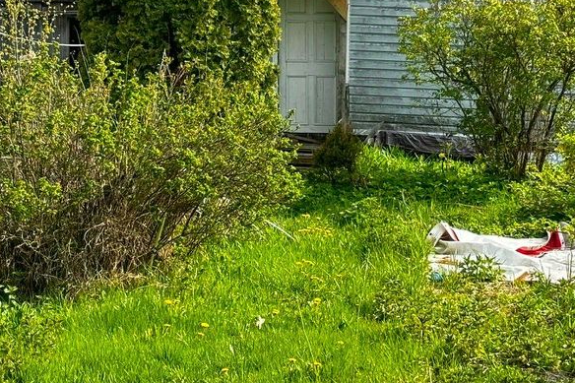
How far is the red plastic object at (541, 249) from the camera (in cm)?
752.0
